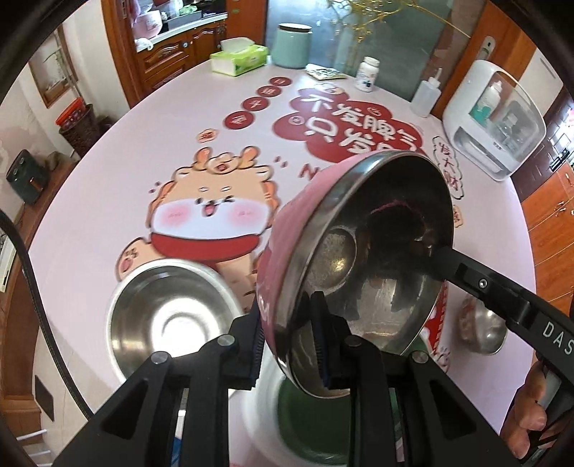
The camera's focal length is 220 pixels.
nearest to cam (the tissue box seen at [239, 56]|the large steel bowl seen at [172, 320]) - the large steel bowl
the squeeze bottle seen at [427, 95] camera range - 40 centimetres
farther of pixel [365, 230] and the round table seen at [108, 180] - the round table seen at [108, 180]
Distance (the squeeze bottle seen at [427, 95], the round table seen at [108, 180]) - 76 centimetres
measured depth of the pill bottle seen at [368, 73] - 42 centimetres
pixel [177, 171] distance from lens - 30 centimetres
